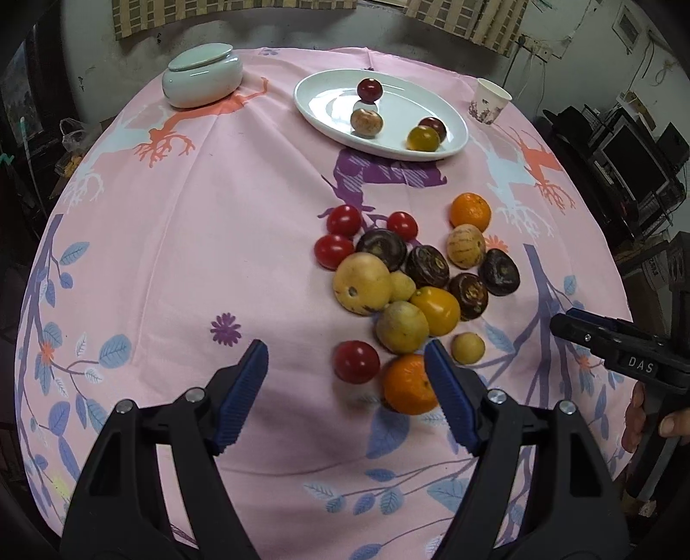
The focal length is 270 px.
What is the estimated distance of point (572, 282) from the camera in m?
0.268

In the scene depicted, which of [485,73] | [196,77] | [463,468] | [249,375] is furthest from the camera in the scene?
[485,73]

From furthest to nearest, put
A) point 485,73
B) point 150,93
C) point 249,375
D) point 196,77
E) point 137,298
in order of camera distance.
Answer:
point 485,73 > point 150,93 > point 196,77 > point 137,298 > point 249,375

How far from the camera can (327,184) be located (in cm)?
24.9

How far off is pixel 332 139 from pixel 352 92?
0.158 m

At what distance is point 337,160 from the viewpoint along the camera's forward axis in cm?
28.2

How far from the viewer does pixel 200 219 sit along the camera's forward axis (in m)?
0.222

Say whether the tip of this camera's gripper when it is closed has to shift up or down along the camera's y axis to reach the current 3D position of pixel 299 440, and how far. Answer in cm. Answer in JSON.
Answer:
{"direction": "down", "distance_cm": 8.2}

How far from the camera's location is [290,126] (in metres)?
0.298

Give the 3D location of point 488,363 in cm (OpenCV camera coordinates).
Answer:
(13.0, 8.1, 20.5)

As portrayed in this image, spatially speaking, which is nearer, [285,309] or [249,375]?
[249,375]

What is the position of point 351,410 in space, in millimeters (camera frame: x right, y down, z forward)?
(5, 98, 174)

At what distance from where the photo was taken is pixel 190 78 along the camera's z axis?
0.255 meters

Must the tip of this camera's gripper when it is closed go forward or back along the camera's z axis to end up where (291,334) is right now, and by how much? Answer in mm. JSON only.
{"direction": "forward", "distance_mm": 64}

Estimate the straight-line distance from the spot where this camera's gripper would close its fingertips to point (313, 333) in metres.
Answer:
0.072

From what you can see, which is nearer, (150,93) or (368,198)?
(368,198)

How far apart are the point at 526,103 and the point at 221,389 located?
1560mm

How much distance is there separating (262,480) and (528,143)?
0.659 metres

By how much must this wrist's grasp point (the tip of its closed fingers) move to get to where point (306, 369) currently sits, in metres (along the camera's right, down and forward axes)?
(-0.028, 0.035, 0.054)

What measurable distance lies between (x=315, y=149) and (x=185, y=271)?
0.197 meters

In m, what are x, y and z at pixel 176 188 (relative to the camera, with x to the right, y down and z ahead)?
(-0.179, -0.091, 0.231)

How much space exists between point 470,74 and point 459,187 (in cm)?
104.2

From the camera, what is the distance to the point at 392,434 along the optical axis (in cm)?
16.7

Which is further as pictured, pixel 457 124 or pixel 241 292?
pixel 457 124

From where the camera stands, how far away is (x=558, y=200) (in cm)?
33.3

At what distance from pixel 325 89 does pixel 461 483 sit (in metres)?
0.516

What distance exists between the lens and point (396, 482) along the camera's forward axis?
0.148 meters
